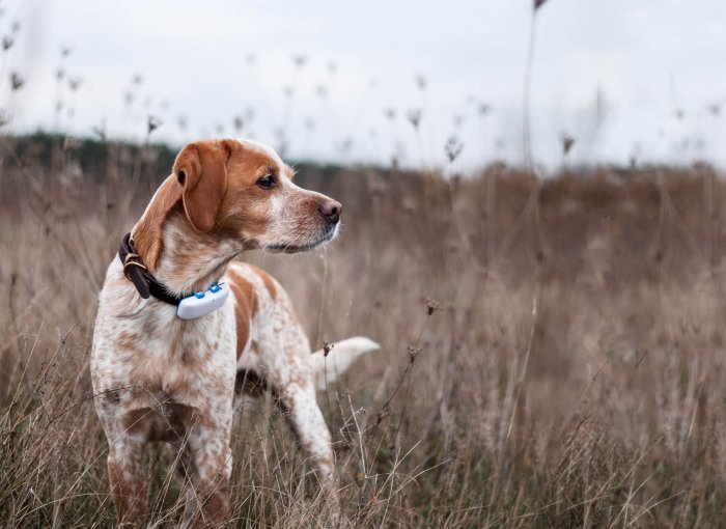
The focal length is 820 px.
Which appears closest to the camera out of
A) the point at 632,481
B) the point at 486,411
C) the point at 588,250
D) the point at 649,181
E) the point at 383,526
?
the point at 383,526

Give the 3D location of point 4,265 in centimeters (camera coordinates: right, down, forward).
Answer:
(-219, 0, 500)

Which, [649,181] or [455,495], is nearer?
[455,495]

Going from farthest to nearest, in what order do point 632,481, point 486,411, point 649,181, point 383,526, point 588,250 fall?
point 649,181 → point 588,250 → point 486,411 → point 632,481 → point 383,526

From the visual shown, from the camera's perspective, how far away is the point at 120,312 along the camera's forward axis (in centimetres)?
281

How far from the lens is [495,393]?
4.05m

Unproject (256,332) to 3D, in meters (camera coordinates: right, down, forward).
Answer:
(-0.47, 0.30, 3.61)

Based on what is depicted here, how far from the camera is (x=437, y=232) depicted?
22.1 feet

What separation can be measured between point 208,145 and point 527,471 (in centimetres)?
204

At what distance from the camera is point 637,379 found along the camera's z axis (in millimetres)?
5117

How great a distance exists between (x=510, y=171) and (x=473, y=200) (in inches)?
36.9

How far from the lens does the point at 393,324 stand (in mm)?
5566

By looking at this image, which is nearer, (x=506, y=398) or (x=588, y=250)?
(x=506, y=398)

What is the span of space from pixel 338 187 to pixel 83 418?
7.97 meters

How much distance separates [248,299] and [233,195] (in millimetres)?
803

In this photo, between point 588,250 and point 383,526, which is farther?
point 588,250

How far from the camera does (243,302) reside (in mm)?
3445

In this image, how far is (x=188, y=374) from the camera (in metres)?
2.83

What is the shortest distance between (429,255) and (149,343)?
218 centimetres

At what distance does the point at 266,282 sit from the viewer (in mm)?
3768

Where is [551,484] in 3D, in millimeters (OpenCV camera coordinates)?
(773, 905, 3354)

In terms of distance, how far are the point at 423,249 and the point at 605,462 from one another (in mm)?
4018

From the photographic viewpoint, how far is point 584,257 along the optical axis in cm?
806
